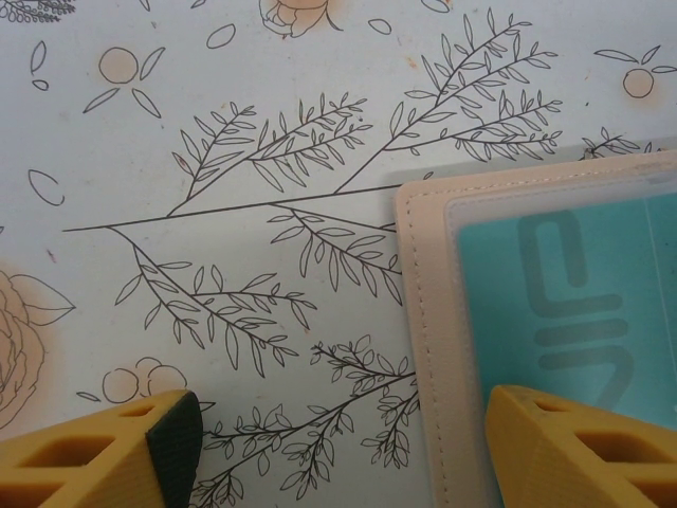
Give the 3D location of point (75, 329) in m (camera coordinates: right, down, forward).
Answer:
(-0.060, 0.018, 0.096)

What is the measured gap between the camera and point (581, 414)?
75mm

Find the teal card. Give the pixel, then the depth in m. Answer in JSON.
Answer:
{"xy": [561, 307], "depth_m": 0.098}

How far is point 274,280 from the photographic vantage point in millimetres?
100

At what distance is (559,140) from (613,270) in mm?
35

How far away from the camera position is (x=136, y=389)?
0.096m

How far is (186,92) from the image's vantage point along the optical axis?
101 mm

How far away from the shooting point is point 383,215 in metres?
0.102

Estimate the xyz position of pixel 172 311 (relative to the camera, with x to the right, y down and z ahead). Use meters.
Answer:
(-0.038, 0.014, 0.098)

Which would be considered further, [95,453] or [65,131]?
[65,131]

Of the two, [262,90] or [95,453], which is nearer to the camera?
[95,453]

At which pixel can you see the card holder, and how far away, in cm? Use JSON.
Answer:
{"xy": [421, 318], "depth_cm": 10.0}

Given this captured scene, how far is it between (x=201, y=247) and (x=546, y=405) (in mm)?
81

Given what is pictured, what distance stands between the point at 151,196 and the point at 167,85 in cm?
2.8

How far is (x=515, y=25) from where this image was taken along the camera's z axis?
108 mm

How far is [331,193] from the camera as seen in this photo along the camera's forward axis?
0.102 m

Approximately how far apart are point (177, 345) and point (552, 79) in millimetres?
115

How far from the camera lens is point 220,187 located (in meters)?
0.100
